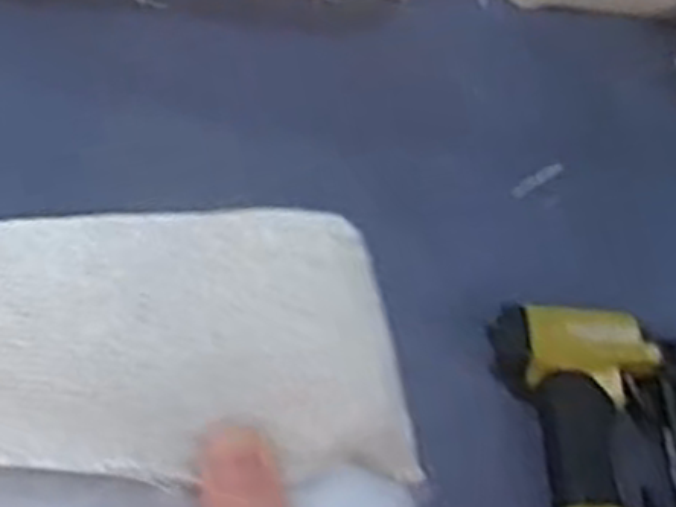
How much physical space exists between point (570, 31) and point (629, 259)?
0.701 feet

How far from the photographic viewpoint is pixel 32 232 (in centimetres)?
35.5

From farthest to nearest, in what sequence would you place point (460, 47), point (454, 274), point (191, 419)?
point (460, 47), point (454, 274), point (191, 419)

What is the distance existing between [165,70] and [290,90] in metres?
0.101

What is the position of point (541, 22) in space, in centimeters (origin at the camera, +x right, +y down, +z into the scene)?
(16.7, -19.4, 105.4)

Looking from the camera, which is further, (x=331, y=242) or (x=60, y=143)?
(x=60, y=143)

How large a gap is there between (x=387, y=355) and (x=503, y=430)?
465mm

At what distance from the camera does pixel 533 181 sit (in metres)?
0.939

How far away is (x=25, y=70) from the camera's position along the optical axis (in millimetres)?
930

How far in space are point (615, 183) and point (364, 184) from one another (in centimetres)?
19.9

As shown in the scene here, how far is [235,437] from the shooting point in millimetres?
349

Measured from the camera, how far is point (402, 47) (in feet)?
3.312

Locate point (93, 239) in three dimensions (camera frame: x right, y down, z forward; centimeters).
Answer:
(-7.5, -0.4, 35.8)

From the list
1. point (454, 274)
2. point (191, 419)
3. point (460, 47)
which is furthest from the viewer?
point (460, 47)

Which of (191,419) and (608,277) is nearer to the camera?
(191,419)

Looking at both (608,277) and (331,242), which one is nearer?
(331,242)

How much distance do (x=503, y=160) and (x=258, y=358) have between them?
24.48 inches

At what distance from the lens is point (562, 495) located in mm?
803

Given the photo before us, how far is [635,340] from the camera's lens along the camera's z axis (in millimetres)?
830

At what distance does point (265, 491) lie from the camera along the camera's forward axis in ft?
1.146

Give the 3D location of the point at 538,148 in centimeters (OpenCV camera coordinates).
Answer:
(15.1, -8.1, 96.5)

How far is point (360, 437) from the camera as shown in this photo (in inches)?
14.49
